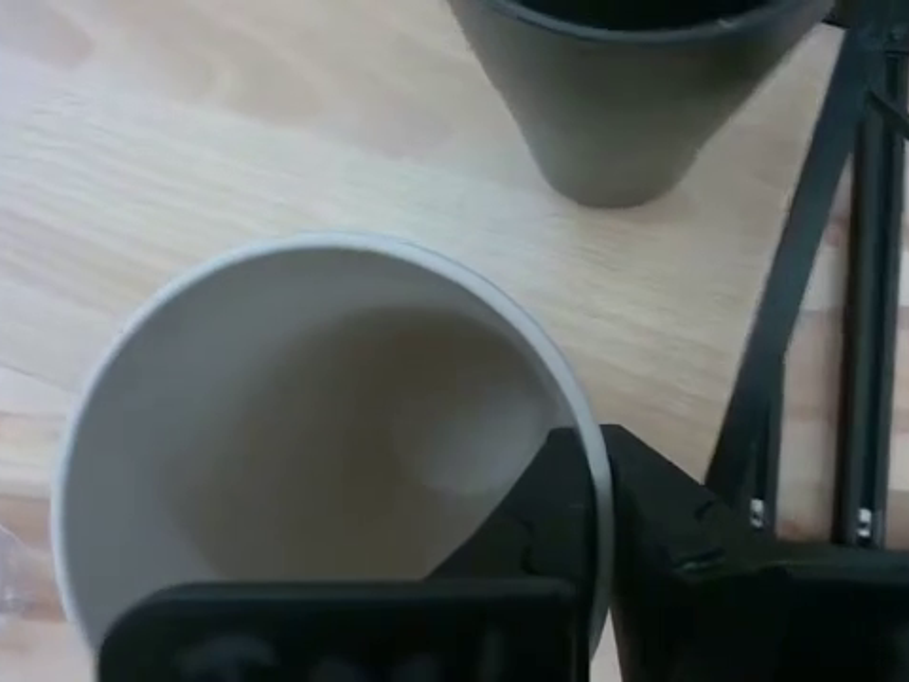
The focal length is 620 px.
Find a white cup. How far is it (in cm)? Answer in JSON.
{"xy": [330, 394], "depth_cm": 14.7}
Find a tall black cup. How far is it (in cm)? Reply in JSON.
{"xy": [623, 74], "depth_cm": 8.9}
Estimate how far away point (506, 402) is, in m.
0.166
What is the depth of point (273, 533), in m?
0.132
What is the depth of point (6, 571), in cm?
39.3
